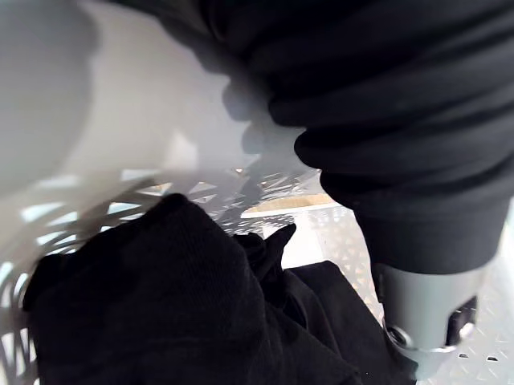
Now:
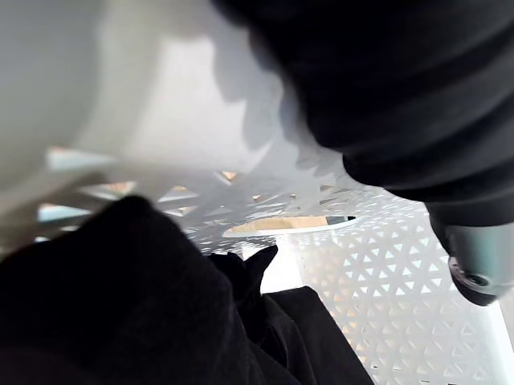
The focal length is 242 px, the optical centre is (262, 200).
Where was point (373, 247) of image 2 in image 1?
hidden
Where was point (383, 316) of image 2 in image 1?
hidden
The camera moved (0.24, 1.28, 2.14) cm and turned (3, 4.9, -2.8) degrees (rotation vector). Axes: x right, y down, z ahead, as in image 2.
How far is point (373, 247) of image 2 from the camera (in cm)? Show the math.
In image 1: hidden, so can't triangulate
Depth by eye ~ 20.1 cm
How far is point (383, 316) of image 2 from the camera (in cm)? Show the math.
In image 1: hidden, so can't triangulate
Depth by eye ~ 19.6 cm
